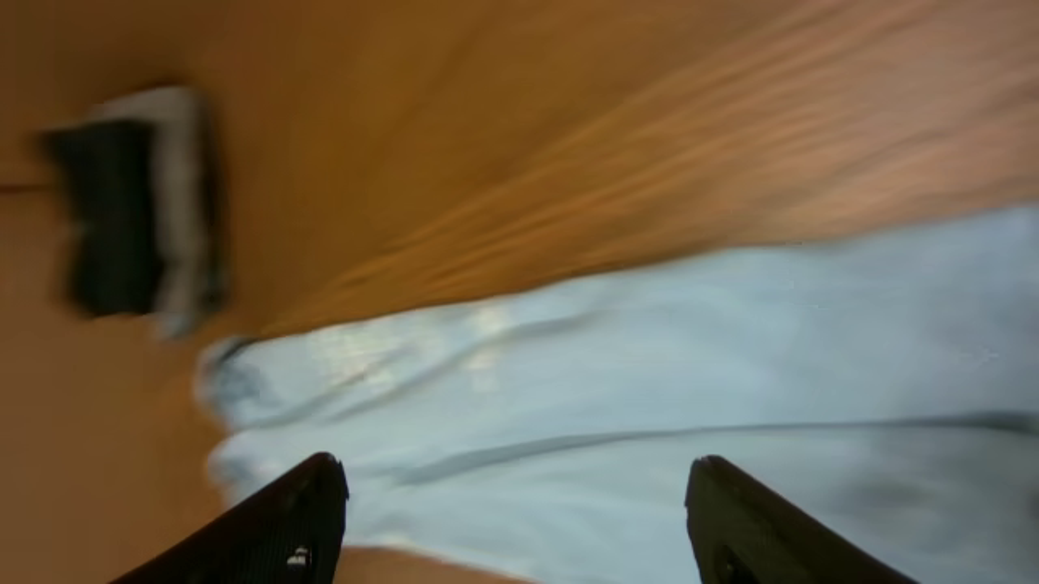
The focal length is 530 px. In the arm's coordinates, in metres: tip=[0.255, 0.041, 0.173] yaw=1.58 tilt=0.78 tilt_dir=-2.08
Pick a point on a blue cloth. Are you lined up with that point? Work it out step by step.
Blue cloth: pixel (828, 362)
Going straight down, the gripper lands at: (785, 349)
Error right in the picture ≈ 0.017 m
Error up in the picture ≈ -0.003 m
Picture right, in the arm's axes = (cos(yaw), sin(yaw)) = (cos(1.58), sin(1.58)) = (-0.009, 1.000)
Picture up, in the arm's axes = (-sin(yaw), cos(yaw)) = (-1.000, -0.009)
Move = error right × picture right + error up × picture up = 0.017 × (-0.009, 1.000) + (-0.003) × (-1.000, -0.009) = (0.003, 0.017) m
Target = tip + move = (0.255, 0.041) + (0.003, 0.017) = (0.258, 0.058) m
Length of the move = √(0.003² + 0.017²) = 0.017 m
Lined up (within 0.02 m)? 0.017 < 0.02, so yes
